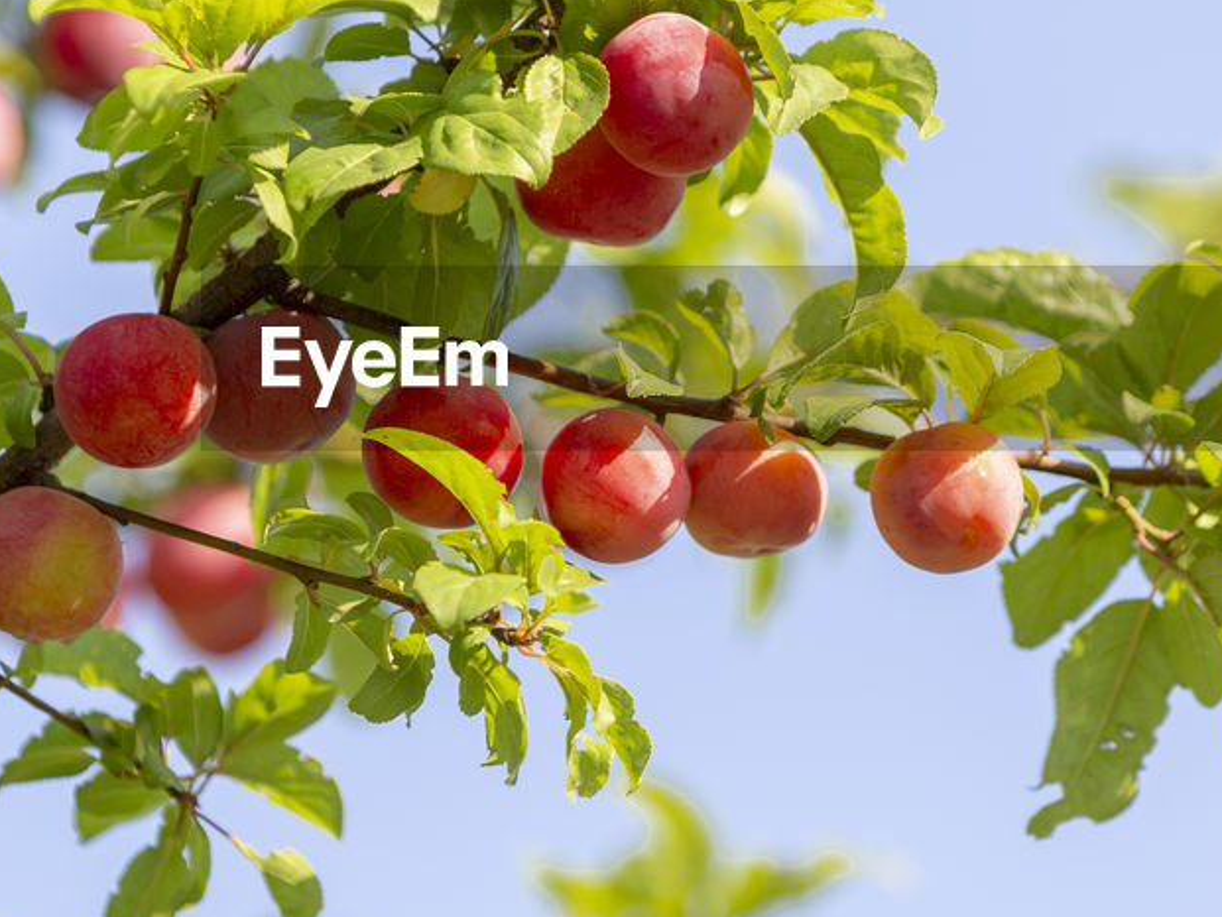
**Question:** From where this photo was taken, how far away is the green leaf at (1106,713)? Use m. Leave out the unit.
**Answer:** 0.610

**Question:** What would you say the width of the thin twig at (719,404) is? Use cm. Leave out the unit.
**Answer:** 0.3

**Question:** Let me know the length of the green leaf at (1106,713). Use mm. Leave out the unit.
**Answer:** 46

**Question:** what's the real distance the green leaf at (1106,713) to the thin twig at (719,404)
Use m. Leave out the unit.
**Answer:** 0.093

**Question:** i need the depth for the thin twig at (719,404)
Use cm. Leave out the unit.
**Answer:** 58.9

